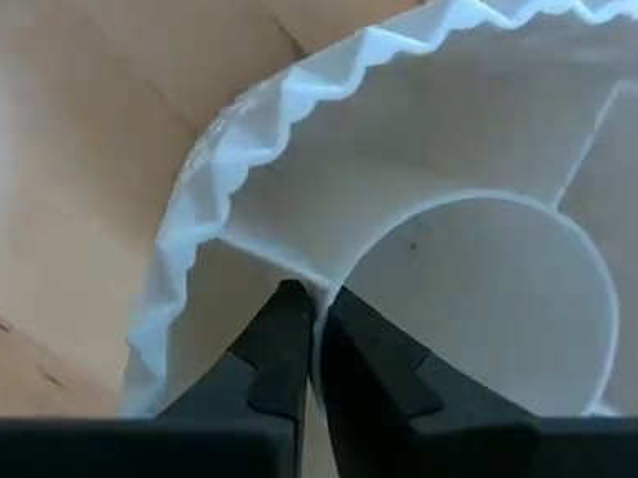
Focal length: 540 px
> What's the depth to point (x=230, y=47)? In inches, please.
about 7.0 in
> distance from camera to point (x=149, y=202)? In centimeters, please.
about 18.2 cm
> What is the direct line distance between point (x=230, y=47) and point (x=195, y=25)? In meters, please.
about 0.013 m
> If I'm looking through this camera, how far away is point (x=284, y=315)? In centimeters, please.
about 8.8 cm
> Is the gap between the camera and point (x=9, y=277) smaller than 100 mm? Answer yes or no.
no
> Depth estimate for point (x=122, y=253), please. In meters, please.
about 0.183 m
